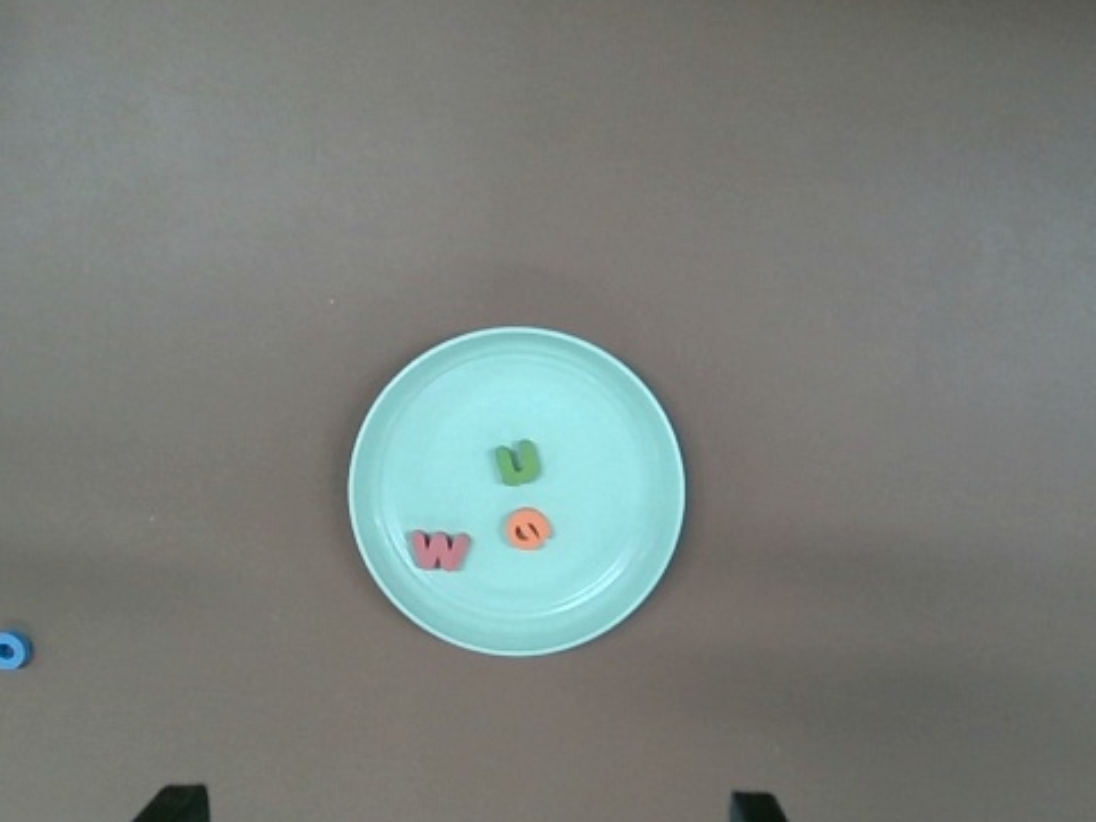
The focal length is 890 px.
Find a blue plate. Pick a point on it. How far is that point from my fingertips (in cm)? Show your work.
Where the fingertips would meet: pixel (477, 811), depth ~ 16.4 cm
Blue plate: pixel (496, 389), depth ~ 53.0 cm
Forward = object depth - fingertip depth = 53.0 - 16.4 = 36.6 cm
Right of the fingertips ~ -1.2 cm
Down from the fingertips ~ -12.0 cm
Total distance = sqrt(forward**2 + right**2 + down**2) = sqrt(36.6**2 + (-1.2)**2 + (-12.0)**2) = 38.5 cm
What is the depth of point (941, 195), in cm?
51.3
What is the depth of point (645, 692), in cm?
57.2
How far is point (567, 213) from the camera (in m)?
0.518
